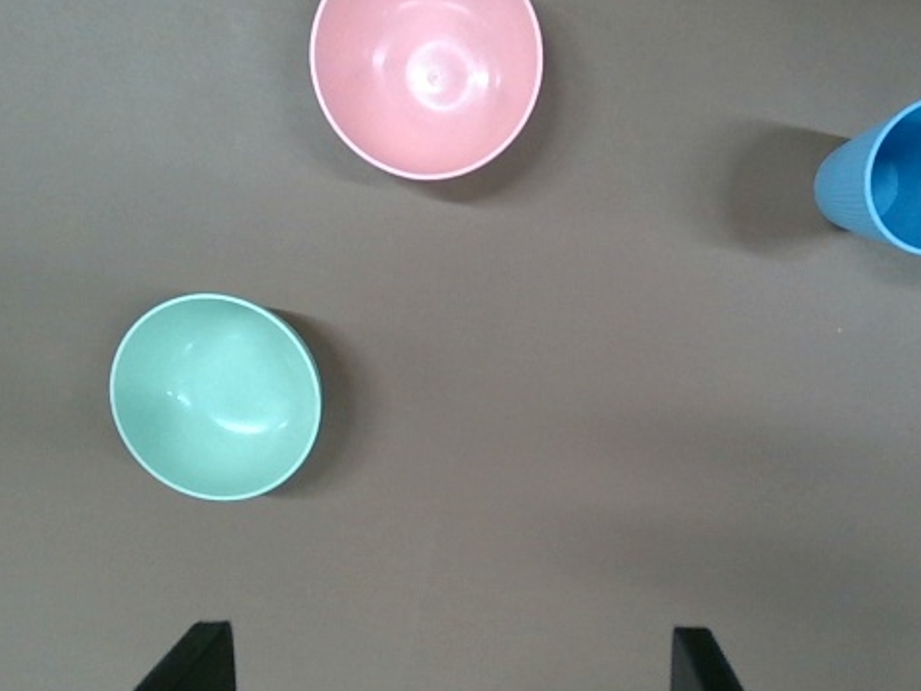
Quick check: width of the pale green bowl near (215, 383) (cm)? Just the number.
13
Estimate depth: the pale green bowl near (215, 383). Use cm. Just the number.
52
